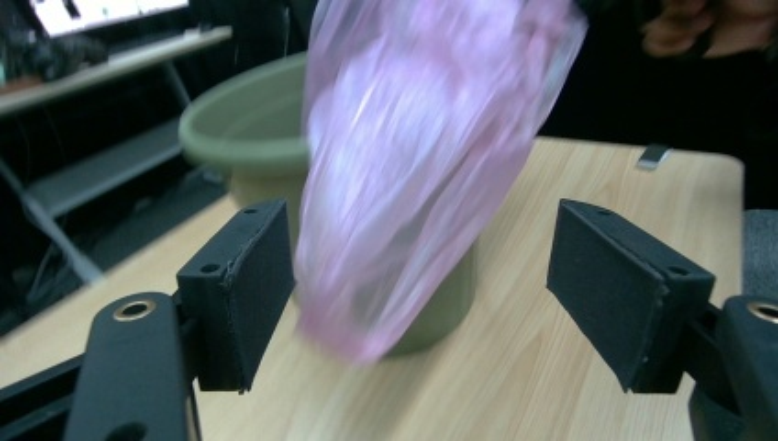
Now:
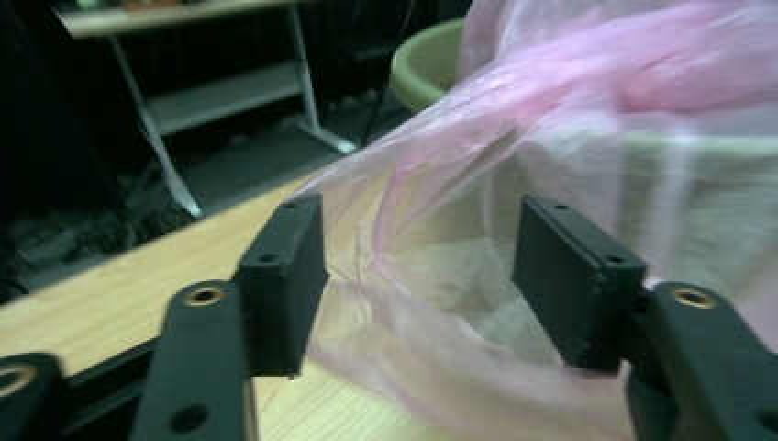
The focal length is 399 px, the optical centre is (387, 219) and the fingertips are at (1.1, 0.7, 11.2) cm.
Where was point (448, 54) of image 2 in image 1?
[250, 104]
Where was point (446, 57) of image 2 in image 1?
[243, 109]
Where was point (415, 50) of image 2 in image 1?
[204, 112]
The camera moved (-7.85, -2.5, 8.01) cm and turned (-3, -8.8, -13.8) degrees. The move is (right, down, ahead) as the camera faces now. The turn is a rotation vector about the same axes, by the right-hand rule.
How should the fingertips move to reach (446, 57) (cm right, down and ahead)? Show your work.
In image 1: (243, 109)
Lens distortion: small
Without the rotation = (243, 109) rotated by (3, 8.8, 13.8) degrees = (338, 67)
Parallax in x = 338 - 446 = -108 px
Pixels from centre = 338 - 387 = -49 px
Depth = (focal length * move right - pixels from centre * move ahead) / parallax = (399 * (-7.85) - (-49) * 8.01) / (-108) = (-3132.15 - (-392.49)) / (-108) = -2739.66 / (-108) = 25.4 cm
Right of the camera = (x - centre x) * depth / focal length = (446 - 387) * 25.4 / 399 = 3.8 cm
Down from the camera = (y - centre y) * depth / focal length = (57 - 219) * 25.4 / 399 = -10.3 cm
Offset = (right, down, depth) - fingertips = (3.8, -10.3, 25.4) - (1.1, 0.7, 11.2) = (2.7, -11.0, 14.2) cm
Between the fingers? no
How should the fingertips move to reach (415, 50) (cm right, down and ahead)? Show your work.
In image 1: (204, 112)
Lens distortion: small
Without the rotation = (204, 112) rotated by (3, 8.8, 13.8) degrees = (302, 63)
Parallax in x = 302 - 415 = -113 px
Pixels from centre = 302 - 387 = -85 px
Depth = (focal length * move right - pixels from centre * move ahead) / parallax = (399 * (-7.85) - (-85) * 8.01) / (-113) = (-3132.15 - (-680.85)) / (-113) = -2451.3 / (-113) = 21.7 cm
Right of the camera = (x - centre x) * depth / focal length = (415 - 387) * 21.7 / 399 = 1.5 cm
Down from the camera = (y - centre y) * depth / focal length = (50 - 219) * 21.7 / 399 = -9.2 cm
Offset = (right, down, depth) - fingertips = (1.5, -9.2, 21.7) - (1.1, 0.7, 11.2) = (0.4, -9.9, 10.5) cm
Between the fingers? no
